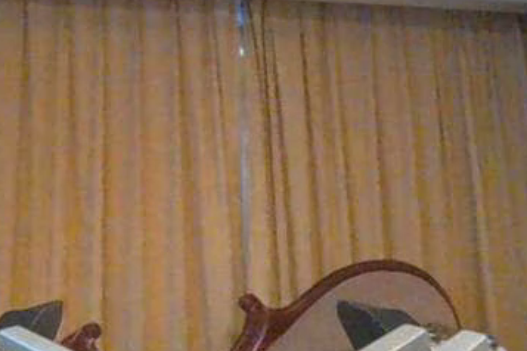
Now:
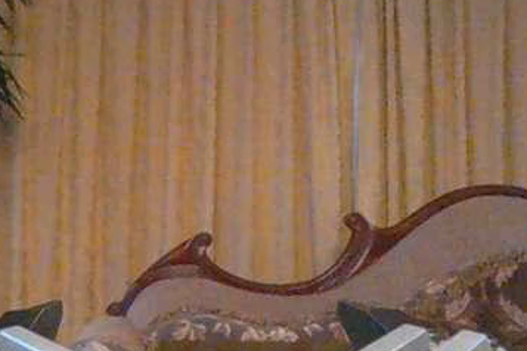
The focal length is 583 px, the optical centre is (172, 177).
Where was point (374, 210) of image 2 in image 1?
[266, 290]
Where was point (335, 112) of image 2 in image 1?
[224, 190]
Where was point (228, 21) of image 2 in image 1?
[114, 98]
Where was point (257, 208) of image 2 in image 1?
[148, 291]
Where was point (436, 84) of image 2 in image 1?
[318, 162]
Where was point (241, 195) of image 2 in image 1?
[131, 278]
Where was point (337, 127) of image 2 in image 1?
[226, 205]
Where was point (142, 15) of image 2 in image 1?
[24, 90]
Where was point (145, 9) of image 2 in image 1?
[27, 84]
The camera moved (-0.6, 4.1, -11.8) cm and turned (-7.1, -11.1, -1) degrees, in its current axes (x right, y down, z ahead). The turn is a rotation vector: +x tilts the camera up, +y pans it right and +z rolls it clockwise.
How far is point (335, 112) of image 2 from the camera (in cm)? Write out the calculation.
Same point in image 1: (224, 190)
Lens distortion: small
With the camera's turn undone = (224, 190) rotated by (7.1, 11.1, 1) degrees = (342, 118)
Parallax in x = 342 - 335 = 7 px, too small to triangulate
Depth by eye ≈ 261.8 cm
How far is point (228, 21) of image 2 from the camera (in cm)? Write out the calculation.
Same point in image 1: (114, 98)
Lens distortion: small
With the camera's turn undone = (114, 98) rotated by (7.1, 11.1, 1) degrees = (229, 23)
Parallax in y = 23 - 21 = 2 px, too small to triangulate
Depth by eye ≈ 266.0 cm
